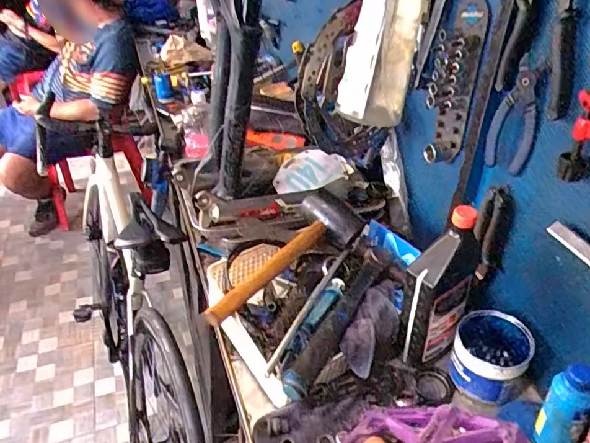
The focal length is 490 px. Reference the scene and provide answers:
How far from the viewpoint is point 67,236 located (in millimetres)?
2253

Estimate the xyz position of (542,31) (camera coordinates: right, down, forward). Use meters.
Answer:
(0.298, -0.229, 0.586)

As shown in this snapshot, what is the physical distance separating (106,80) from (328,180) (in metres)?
1.298

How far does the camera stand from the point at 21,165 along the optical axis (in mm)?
1989

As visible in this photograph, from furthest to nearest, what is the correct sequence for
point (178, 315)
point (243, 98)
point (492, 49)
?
point (178, 315) → point (243, 98) → point (492, 49)

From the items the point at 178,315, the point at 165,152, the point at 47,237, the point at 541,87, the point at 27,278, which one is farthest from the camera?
the point at 47,237

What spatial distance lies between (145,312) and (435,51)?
2.717 ft

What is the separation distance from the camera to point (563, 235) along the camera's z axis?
1.911ft

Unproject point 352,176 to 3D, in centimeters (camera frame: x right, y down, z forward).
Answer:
(11.9, -9.4, 101.4)

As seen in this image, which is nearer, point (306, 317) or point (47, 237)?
point (306, 317)

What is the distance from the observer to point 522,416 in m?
0.683

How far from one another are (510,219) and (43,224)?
2.215 m

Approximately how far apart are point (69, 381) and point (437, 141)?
4.885 ft

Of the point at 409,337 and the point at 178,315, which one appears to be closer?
the point at 409,337

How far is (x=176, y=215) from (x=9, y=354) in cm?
102.6

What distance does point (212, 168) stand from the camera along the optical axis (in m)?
0.946

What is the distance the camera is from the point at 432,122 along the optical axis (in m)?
0.836

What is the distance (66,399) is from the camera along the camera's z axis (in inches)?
64.23

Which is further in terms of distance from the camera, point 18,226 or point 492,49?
point 18,226

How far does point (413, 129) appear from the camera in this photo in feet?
2.994

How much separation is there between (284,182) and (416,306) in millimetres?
443

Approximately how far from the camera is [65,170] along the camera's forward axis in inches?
93.49

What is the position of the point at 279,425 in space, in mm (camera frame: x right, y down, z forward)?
(-21, 276, 658)
